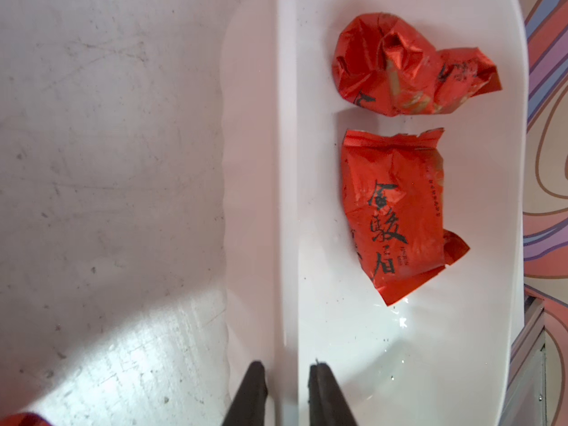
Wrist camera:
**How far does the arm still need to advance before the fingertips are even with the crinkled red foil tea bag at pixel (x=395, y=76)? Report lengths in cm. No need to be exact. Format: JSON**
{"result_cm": 9}

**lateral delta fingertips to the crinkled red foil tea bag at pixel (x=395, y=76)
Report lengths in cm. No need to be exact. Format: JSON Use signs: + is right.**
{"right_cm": 5}

